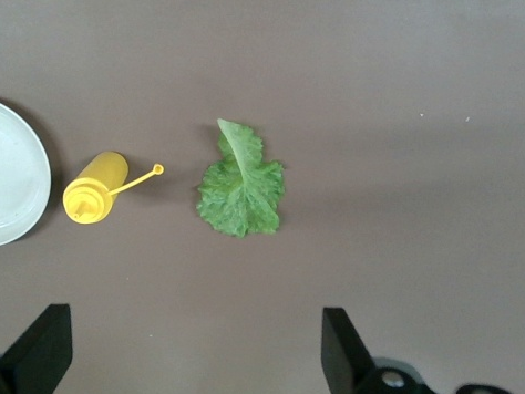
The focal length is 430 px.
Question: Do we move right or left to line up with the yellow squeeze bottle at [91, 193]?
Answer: left

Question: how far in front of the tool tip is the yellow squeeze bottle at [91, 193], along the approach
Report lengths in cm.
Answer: 25.0 centimeters

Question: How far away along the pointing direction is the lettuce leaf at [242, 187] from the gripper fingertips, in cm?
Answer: 38.7 centimeters

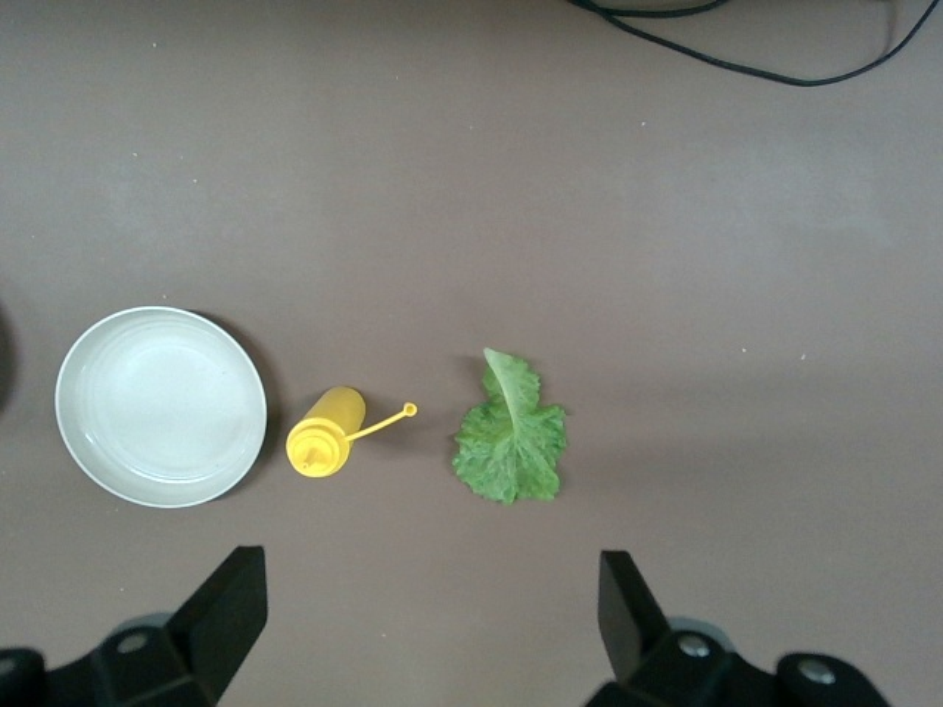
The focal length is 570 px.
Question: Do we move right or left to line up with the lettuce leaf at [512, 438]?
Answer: right

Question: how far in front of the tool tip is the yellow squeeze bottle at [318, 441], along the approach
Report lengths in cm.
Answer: 26.0 centimeters

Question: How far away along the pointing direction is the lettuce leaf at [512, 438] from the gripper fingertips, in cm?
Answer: 39.5 centimeters

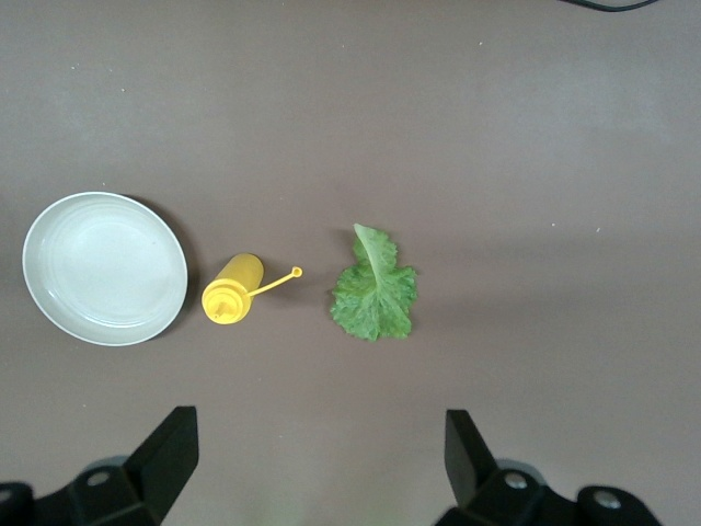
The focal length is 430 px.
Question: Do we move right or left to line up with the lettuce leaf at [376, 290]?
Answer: right

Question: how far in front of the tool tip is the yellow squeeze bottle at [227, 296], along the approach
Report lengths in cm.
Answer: 25.0 centimeters

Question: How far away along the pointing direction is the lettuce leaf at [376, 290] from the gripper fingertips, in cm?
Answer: 38.8 centimeters

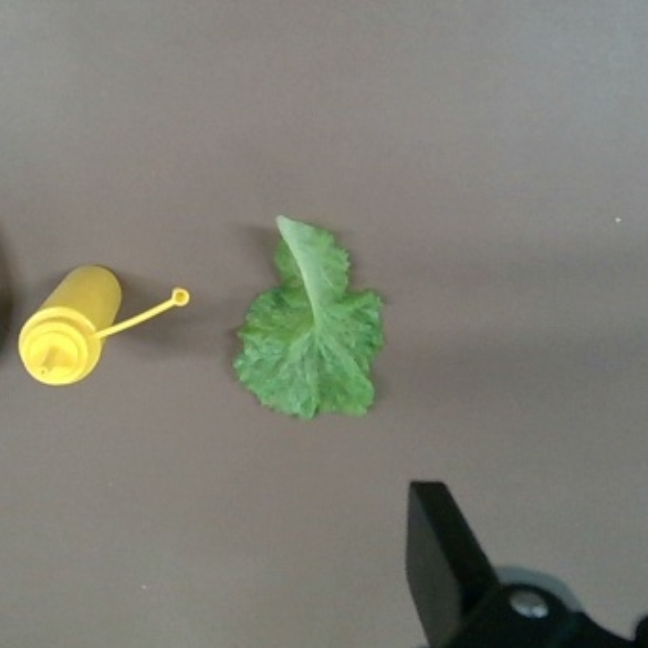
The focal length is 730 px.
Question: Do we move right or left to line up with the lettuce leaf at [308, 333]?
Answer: right

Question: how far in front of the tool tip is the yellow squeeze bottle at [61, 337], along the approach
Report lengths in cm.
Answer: 25.2 centimeters

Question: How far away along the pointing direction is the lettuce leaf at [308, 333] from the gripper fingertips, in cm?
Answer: 38.5 centimeters

